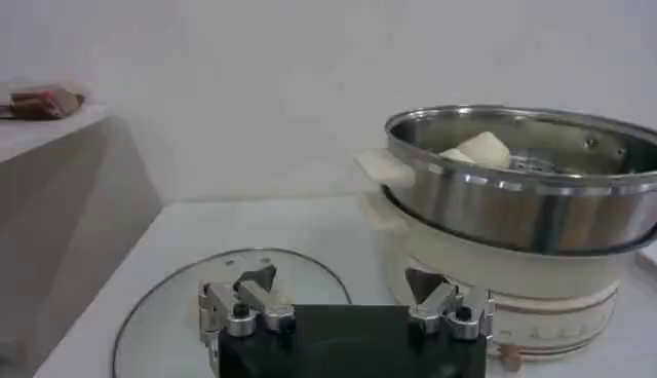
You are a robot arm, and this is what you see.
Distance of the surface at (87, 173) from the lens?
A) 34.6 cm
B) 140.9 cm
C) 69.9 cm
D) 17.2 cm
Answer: C) 69.9 cm
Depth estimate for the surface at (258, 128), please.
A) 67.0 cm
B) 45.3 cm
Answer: A) 67.0 cm
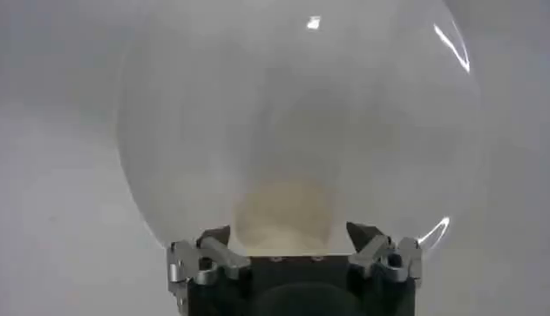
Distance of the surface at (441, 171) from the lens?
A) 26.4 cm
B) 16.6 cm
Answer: A) 26.4 cm
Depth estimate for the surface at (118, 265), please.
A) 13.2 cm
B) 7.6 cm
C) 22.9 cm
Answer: C) 22.9 cm
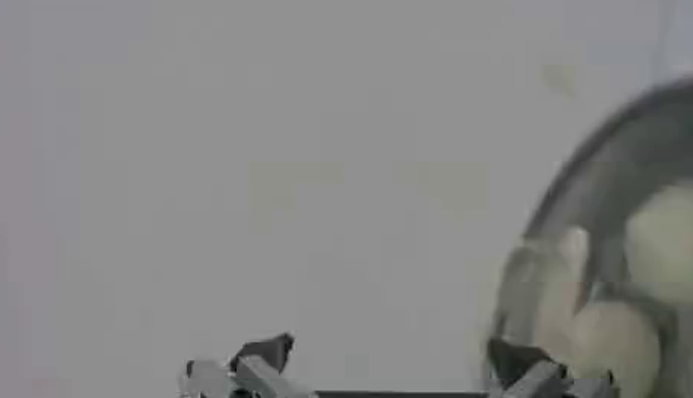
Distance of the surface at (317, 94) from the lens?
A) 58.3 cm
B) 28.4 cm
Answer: A) 58.3 cm
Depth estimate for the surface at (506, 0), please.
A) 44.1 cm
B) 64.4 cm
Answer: B) 64.4 cm
